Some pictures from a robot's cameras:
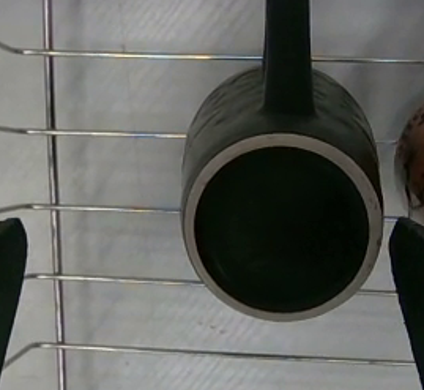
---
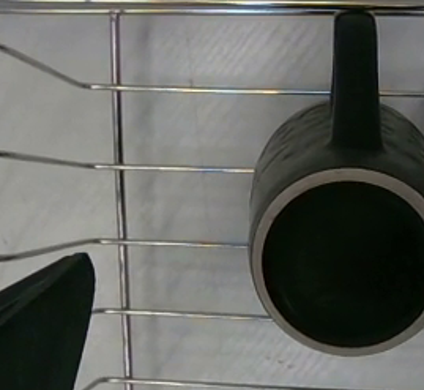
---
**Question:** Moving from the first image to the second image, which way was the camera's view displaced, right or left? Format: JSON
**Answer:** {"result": "left"}

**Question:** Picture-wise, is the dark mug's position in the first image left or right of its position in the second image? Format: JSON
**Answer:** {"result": "left"}

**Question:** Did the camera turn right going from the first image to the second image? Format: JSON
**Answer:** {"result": "no"}

